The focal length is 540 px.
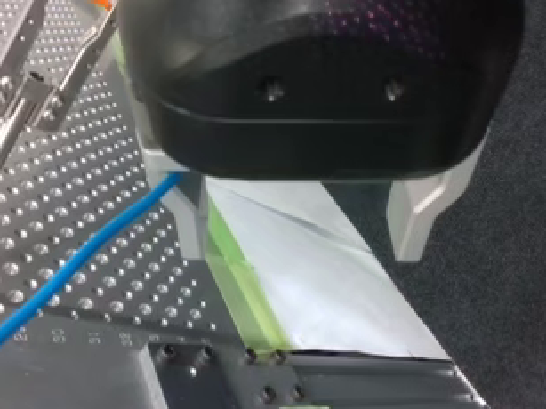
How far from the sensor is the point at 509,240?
627 mm

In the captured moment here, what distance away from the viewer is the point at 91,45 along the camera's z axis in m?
0.207

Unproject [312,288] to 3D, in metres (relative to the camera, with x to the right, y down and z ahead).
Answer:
(0.037, 0.080, 0.511)

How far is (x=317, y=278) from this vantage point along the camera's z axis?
1.756 feet

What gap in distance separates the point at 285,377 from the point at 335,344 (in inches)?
3.69

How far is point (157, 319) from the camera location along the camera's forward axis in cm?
33.5

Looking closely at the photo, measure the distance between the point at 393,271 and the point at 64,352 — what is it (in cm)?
50.1

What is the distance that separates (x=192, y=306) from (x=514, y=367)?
0.382 meters

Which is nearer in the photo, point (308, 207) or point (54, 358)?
point (54, 358)

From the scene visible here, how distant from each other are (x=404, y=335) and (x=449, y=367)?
64mm

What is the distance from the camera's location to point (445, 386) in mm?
541

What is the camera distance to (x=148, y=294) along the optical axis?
349 millimetres

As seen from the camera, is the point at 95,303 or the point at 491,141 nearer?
the point at 95,303

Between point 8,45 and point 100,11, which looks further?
point 100,11

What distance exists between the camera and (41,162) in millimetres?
387

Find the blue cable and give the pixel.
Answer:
(56,290)

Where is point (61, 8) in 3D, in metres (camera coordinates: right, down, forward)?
(-0.257, -0.238, 0.659)

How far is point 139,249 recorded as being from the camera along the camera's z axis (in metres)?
0.380
